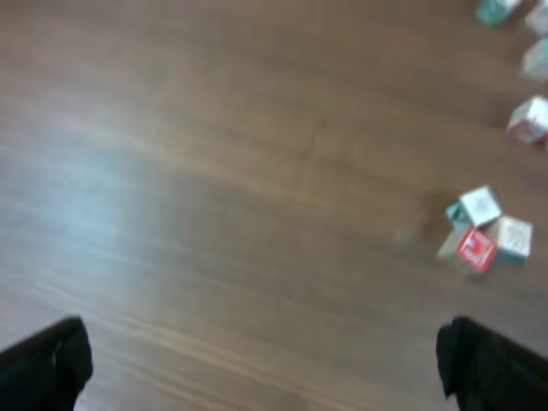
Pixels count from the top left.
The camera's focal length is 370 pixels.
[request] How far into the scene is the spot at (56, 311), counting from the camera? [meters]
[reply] ~0.298 meters
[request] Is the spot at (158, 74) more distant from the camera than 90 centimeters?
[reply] no
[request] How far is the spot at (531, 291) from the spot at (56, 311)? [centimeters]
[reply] ~41.9 centimeters
